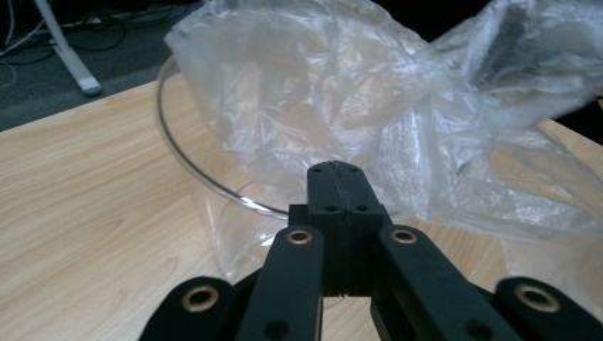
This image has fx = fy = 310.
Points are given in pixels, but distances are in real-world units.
est. distance point (80, 218) to point (19, 87)	1.47 m.
point (14, 226) observed depth	0.25 m.
real distance point (343, 316) to point (508, 263)	0.17 m.
true distance point (286, 266) to point (14, 226)	0.30 m.
